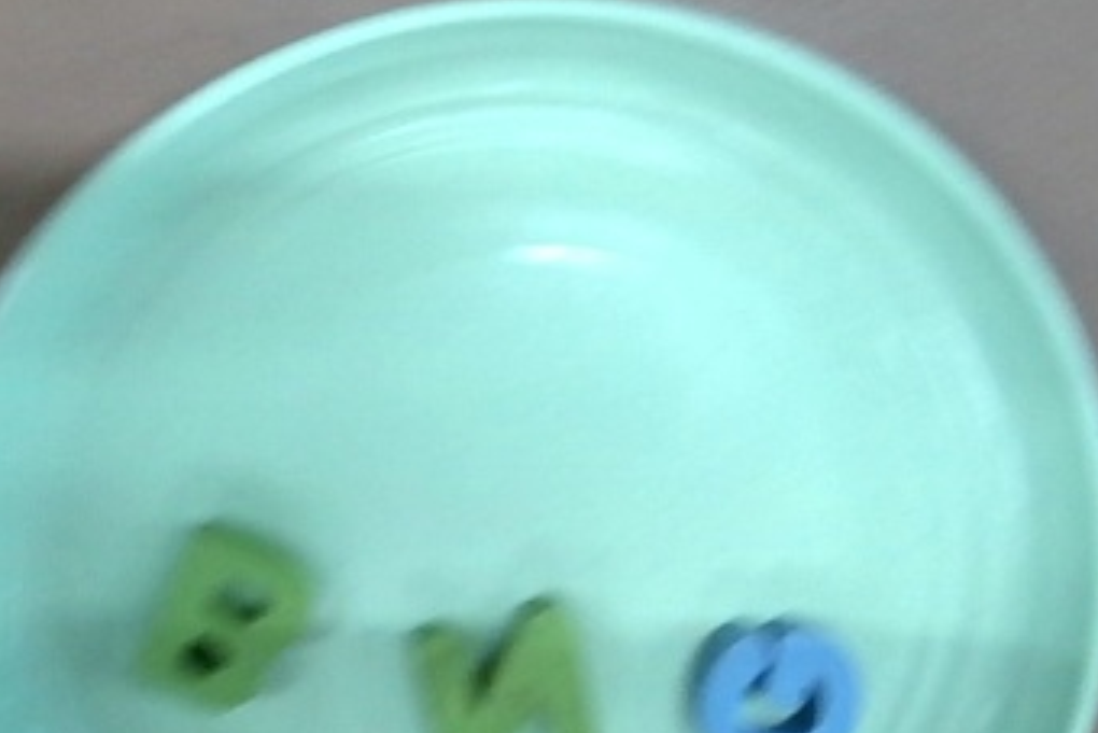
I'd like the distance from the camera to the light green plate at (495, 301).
The camera is separated from the light green plate at (495, 301) by 213 mm.
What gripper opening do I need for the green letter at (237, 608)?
A gripper closing on the green letter at (237, 608) needs an opening of about 23 mm.
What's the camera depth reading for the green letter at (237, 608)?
The green letter at (237, 608) lies at roughly 219 mm from the camera.
